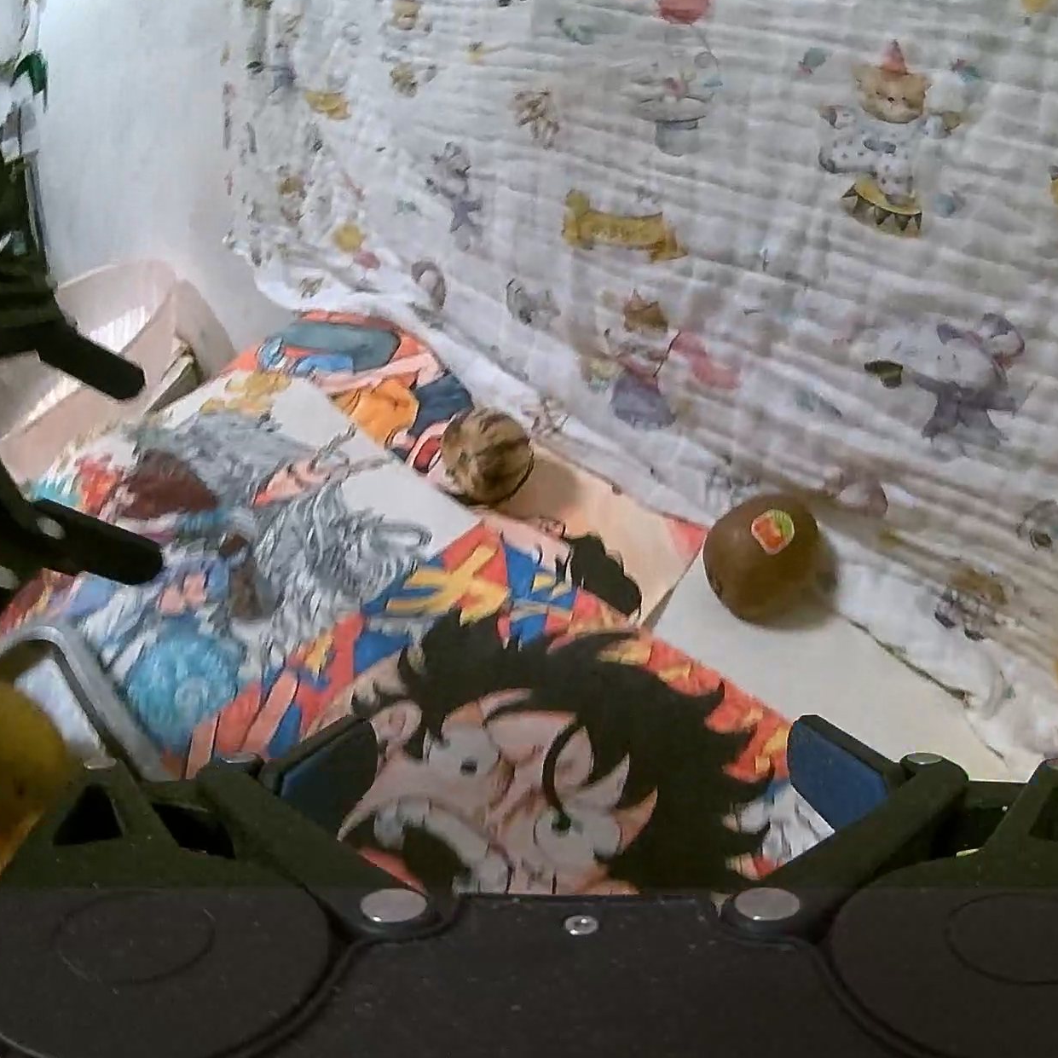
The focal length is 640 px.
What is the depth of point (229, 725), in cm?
24.8
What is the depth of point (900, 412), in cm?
25.9
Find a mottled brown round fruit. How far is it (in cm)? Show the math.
Position in the image: (761, 552)
Opposite edges: (711, 586), (816, 526)
Span in the image = √((816 − 711)² + (586 − 526)²) = 121 px
Actual span ≈ 6.2 cm
Depth = focal length × actual span / span in the image = 640 × 6.2 / 121 = 32.8 cm
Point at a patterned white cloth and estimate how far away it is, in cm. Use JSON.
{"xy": [922, 255], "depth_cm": 21.3}
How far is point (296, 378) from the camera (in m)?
0.415
